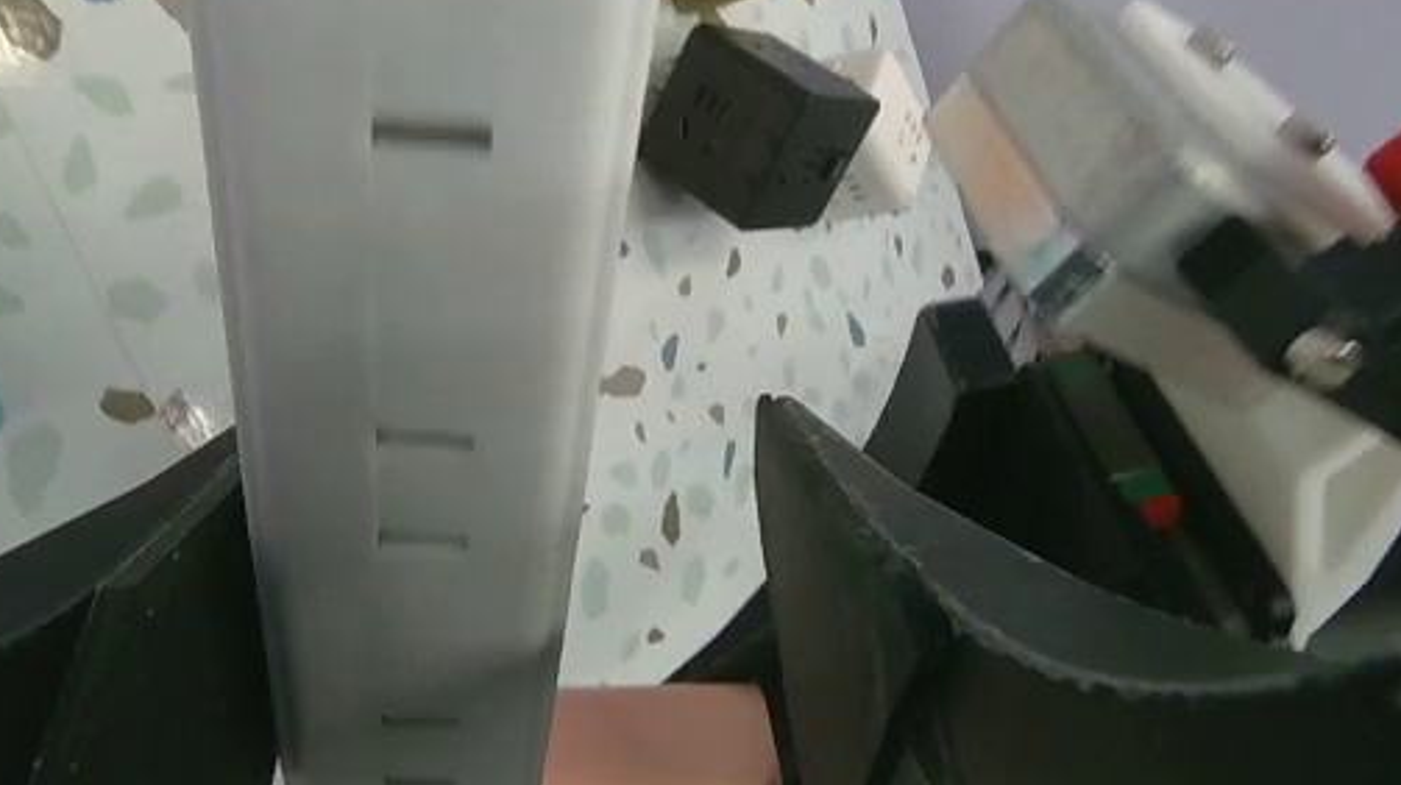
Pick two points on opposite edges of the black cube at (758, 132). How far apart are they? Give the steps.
True span ≈ 7.9 cm
Edge pixels: (666, 81), (840, 179)
Span in pixels = sqrt((840 - 666)^2 + (179 - 81)^2) = 200 px
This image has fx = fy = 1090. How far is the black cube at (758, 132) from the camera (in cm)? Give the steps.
Distance from the camera = focal length * true span / span in pixels = 1090 * 7.9 / 200 = 43.1 cm
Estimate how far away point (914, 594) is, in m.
0.08
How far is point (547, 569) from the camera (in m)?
0.09
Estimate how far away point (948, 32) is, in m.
0.67
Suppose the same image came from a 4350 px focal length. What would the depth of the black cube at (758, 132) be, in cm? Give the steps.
Distance from the camera = focal length * true span / span in pixels = 4350 * 7.9 / 200 = 171.8 cm
